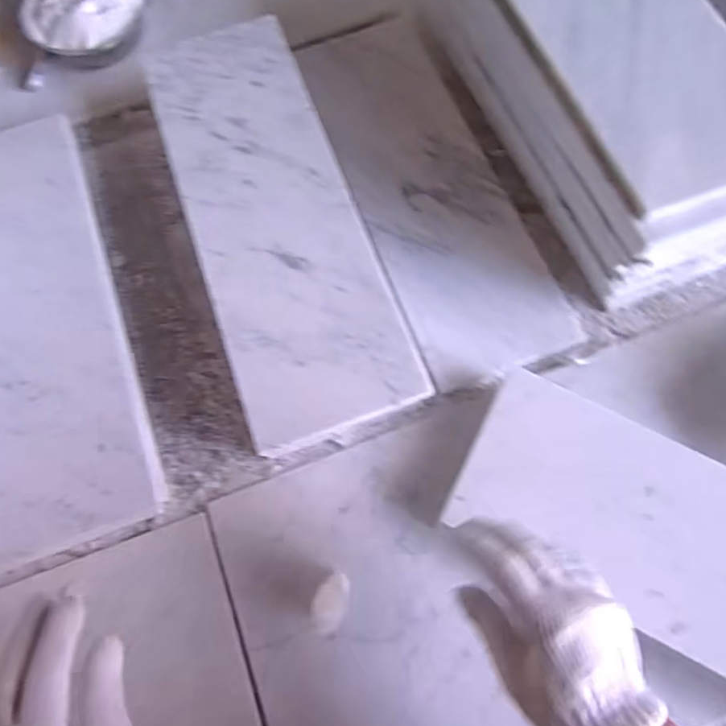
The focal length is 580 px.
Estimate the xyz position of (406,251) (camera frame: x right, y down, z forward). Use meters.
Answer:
(0.045, -0.118, 0.596)

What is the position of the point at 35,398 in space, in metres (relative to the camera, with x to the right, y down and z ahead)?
(-0.302, 0.031, 0.524)

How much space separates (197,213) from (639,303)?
44.8 cm

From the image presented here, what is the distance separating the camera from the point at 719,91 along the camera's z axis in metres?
0.461

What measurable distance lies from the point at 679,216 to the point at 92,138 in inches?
24.54

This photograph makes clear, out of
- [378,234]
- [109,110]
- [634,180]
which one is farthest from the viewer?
[109,110]

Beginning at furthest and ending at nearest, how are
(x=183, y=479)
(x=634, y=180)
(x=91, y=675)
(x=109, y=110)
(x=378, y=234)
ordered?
(x=109, y=110), (x=378, y=234), (x=183, y=479), (x=634, y=180), (x=91, y=675)

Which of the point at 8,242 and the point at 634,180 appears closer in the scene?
the point at 634,180

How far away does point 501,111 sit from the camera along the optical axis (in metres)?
0.618

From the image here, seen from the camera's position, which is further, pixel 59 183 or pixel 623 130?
pixel 59 183

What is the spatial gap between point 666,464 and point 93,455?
1.614 feet

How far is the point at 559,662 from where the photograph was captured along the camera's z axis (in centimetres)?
34.3

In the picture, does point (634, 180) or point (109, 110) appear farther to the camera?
point (109, 110)

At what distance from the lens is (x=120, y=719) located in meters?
0.349

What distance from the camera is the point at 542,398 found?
50.4 centimetres

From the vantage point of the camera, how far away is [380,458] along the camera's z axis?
53.4 centimetres

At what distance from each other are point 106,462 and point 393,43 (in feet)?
1.938

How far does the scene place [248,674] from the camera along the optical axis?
0.486 meters

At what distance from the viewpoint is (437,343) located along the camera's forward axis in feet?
1.878

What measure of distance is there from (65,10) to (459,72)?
471 millimetres

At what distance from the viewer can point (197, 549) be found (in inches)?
20.31

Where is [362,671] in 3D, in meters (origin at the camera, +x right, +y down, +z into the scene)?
(-0.001, 0.251, 0.483)

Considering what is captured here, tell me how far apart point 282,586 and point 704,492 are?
1.187 ft
